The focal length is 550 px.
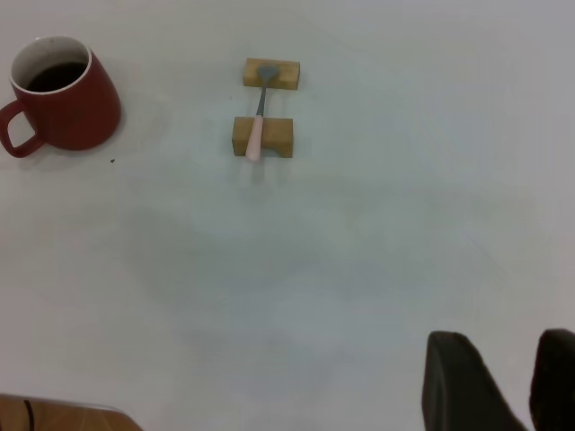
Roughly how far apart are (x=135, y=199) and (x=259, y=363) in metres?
0.206

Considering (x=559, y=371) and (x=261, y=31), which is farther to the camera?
(x=261, y=31)

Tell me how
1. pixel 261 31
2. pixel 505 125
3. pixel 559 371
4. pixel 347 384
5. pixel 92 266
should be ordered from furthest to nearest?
1. pixel 261 31
2. pixel 505 125
3. pixel 92 266
4. pixel 347 384
5. pixel 559 371

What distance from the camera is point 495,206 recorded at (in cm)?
54.1

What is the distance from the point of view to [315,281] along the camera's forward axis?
0.501 meters

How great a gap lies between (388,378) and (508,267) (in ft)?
0.517

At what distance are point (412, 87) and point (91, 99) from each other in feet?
1.127

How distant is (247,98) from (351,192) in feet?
0.540

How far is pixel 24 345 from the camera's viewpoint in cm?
47.1

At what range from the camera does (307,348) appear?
47.0 centimetres

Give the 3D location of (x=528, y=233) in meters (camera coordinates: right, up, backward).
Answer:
(0.235, -0.013, -0.526)

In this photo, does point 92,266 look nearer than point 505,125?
Yes

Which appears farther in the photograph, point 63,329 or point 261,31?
point 261,31

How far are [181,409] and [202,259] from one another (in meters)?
0.135

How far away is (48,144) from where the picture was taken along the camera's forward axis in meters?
0.573

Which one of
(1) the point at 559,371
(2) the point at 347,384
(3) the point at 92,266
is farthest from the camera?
(3) the point at 92,266

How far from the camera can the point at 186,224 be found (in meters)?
0.530

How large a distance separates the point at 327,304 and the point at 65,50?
0.359 m

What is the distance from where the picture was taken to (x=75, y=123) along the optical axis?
540mm

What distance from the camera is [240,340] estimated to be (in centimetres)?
47.3

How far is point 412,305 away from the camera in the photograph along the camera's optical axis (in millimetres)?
490

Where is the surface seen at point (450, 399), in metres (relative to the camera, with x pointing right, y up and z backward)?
(0.028, -0.030, -0.092)

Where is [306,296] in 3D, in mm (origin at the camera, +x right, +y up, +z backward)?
(22, -70, -494)
